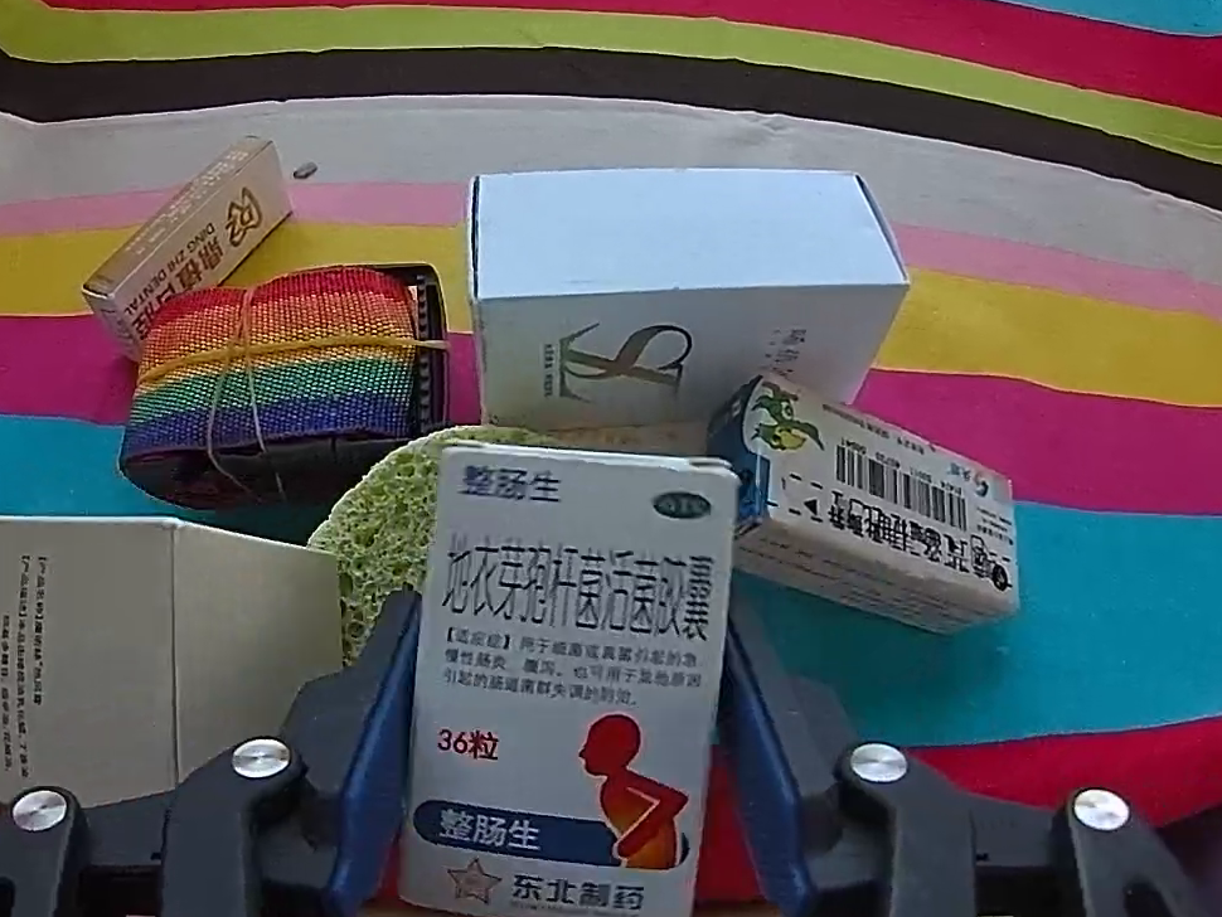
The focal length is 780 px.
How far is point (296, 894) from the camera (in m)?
0.063
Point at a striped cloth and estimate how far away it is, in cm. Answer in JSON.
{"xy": [1162, 131], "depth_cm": 29.9}
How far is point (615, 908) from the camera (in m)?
0.086
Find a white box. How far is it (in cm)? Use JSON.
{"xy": [630, 296], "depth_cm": 13.4}
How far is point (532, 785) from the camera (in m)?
0.091
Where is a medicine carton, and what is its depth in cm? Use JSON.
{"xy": [575, 581], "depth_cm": 9.8}
